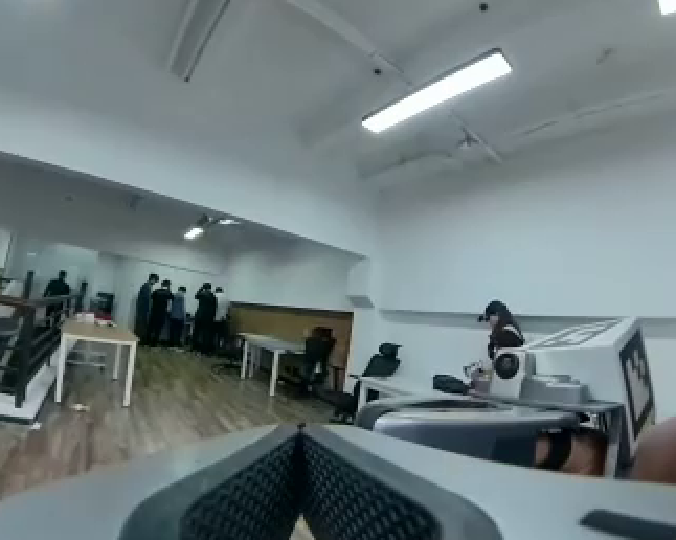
Is the spot at (258, 145) further away from the camera than the spot at (174, 187)? (Y/N) Y
Of the spot at (271, 21) and the spot at (262, 298), which has the smaller depth? spot at (271, 21)
What's the depth of the spot at (367, 42) in this frame (m)? Roughly is fine. Leave out the unit. 2.0
Could you estimate how far the spot at (162, 3) is from the camera (m)? Roughly is fine. Leave out the unit. 1.8
